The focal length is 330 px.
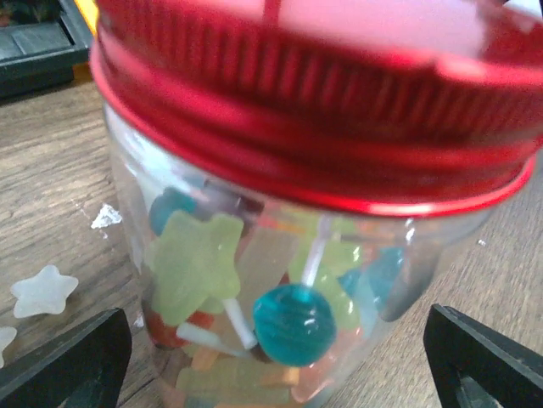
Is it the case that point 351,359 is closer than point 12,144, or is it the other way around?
point 351,359

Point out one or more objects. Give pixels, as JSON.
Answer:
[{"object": "candies", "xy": [191, 263]}, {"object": "clear jar", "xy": [280, 289]}]

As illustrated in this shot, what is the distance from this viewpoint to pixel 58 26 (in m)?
0.21

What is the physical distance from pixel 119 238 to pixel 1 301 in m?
0.05

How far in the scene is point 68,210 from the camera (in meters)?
0.16

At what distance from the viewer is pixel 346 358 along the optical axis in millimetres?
131

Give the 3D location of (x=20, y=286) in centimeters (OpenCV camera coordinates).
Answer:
(-9.8, 3.1, 12.7)

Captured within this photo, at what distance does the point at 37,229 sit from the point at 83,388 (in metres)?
0.10

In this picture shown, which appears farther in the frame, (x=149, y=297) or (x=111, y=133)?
(x=111, y=133)

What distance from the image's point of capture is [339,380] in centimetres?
12.5

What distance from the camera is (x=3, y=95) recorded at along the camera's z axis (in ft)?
0.68

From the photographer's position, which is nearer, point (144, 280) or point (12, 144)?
point (144, 280)

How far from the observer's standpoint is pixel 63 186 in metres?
0.17

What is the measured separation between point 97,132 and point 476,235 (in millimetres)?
243

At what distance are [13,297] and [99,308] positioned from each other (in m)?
0.03

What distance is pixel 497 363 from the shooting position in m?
0.07

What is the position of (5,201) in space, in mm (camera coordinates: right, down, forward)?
(-129, -2, 157)

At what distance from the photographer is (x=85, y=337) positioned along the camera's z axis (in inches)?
3.02
